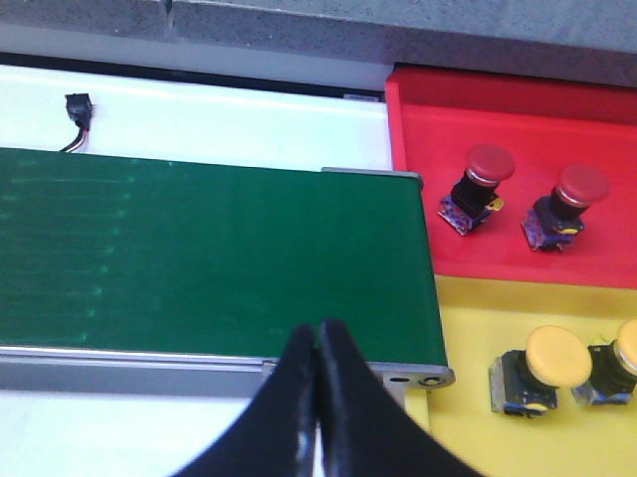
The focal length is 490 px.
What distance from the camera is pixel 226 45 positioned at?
18.77 inches

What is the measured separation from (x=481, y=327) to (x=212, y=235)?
21.6 centimetres

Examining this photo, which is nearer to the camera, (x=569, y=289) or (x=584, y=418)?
(x=584, y=418)

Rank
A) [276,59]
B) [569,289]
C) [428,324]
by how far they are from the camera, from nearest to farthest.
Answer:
[428,324] < [569,289] < [276,59]

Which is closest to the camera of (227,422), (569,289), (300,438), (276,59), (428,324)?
(300,438)

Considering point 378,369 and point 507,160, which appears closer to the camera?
point 378,369

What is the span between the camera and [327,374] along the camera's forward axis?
0.088 meters

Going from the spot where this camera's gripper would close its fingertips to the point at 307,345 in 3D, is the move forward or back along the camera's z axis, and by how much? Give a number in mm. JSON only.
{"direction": "back", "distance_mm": 18}

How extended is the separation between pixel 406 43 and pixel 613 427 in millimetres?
358

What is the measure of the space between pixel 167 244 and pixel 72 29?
0.284m

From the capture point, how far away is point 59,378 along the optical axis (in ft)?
0.981

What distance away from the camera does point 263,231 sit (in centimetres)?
33.4

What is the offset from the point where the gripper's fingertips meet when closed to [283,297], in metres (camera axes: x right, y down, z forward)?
(-0.023, 0.012, 0.189)

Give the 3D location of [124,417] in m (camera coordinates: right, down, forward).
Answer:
(-0.124, 0.124, 0.320)

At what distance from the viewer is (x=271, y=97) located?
52.2 cm

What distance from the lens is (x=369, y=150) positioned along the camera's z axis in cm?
48.8

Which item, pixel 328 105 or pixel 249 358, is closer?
pixel 249 358

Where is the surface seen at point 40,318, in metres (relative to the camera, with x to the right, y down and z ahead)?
(-0.157, 0.052, 0.282)

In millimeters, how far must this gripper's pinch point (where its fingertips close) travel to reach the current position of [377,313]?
194

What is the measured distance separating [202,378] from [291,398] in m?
0.236

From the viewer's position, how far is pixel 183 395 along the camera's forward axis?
330 mm

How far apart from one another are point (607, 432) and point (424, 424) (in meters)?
0.138

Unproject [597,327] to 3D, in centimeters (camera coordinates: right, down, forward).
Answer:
(22.1, 7.9, 38.8)

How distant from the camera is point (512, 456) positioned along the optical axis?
32.5 centimetres

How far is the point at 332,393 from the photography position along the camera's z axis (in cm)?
8.3

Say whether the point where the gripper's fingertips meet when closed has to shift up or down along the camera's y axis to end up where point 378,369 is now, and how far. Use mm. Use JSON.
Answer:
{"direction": "down", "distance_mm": 51}

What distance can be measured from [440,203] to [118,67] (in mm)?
359
